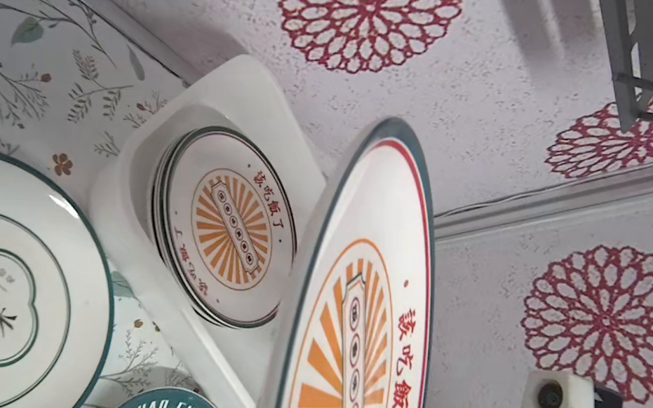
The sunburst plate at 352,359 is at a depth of 0.151 meters.
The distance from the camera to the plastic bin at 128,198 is 0.300 meters.
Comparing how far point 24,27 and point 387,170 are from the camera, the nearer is point 387,170.
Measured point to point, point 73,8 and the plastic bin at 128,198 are 0.180 meters apart.
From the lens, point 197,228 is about 0.405 meters away.
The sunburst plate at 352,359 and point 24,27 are 0.342 meters apart.
